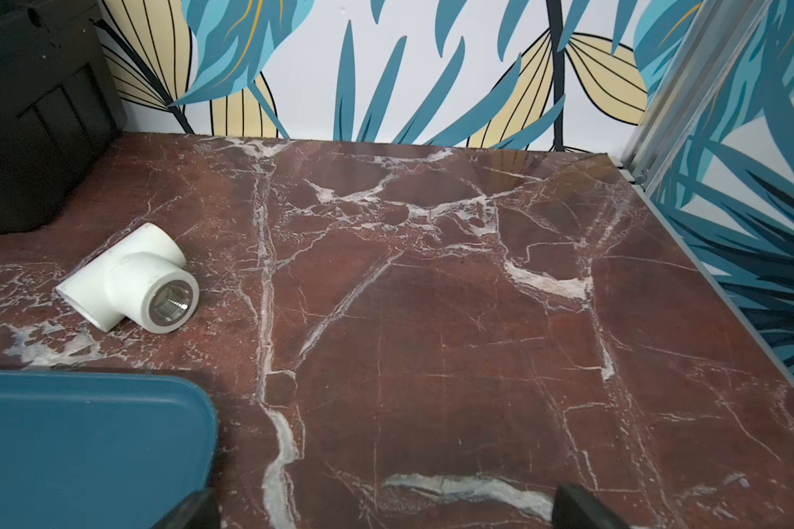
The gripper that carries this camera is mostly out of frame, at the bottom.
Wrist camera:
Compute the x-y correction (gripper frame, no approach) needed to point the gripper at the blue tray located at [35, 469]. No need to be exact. You'd move 16 cm to the left and 5 cm down.
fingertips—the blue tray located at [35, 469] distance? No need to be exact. 18 cm away.
